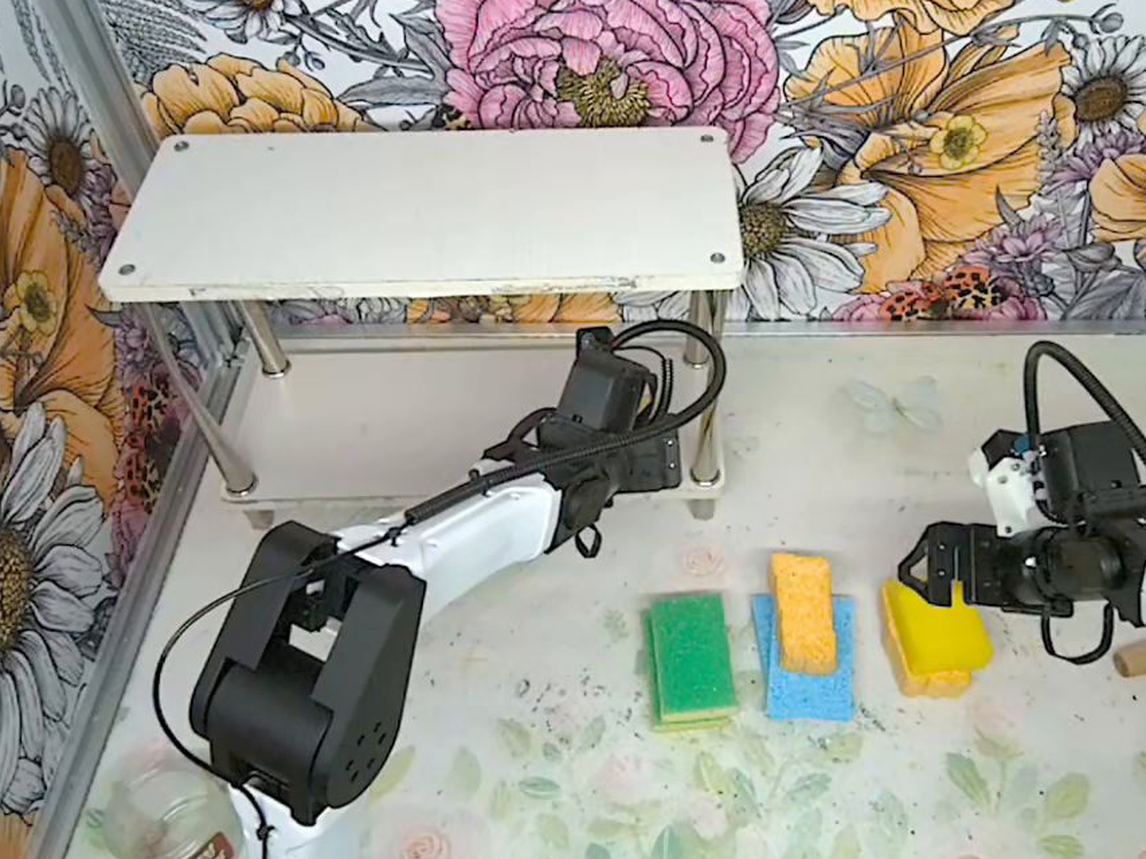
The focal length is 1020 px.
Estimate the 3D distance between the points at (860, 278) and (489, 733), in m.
0.684
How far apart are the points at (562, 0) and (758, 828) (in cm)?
77.4
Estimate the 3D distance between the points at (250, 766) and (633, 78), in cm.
75.4
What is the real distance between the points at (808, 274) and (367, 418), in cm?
54.0
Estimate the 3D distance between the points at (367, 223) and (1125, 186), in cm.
82.1
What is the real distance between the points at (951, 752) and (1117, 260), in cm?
64.7
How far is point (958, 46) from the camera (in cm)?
101.8
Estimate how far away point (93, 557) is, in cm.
100.7
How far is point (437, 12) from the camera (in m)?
0.984
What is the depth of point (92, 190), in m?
1.018
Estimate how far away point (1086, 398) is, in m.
0.665
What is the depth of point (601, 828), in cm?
86.2
